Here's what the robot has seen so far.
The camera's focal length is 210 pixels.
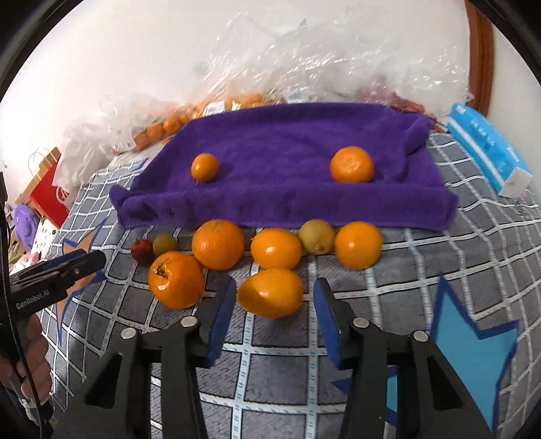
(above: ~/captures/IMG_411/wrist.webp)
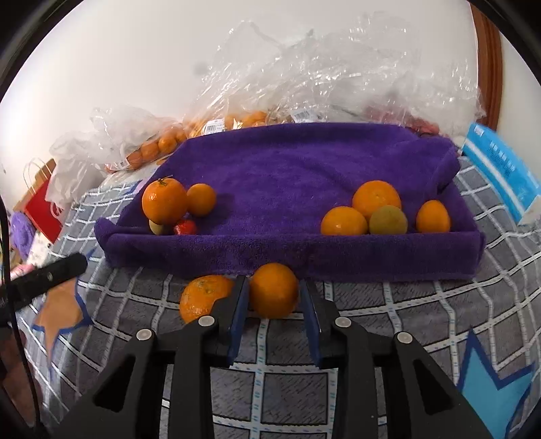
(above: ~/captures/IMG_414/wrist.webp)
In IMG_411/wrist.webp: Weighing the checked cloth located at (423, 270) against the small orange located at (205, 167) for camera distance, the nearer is the checked cloth.
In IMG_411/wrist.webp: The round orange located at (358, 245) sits 13 centimeters from the camera.
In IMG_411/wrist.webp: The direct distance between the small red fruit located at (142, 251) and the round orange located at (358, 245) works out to 18 centimeters.
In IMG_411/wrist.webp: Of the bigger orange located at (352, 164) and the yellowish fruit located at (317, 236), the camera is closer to the yellowish fruit.
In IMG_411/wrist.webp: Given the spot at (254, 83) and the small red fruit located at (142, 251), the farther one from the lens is the spot at (254, 83).
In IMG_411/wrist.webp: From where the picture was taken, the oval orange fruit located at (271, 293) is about 12 centimeters away.
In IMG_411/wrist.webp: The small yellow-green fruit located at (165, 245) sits 17 centimeters from the camera.
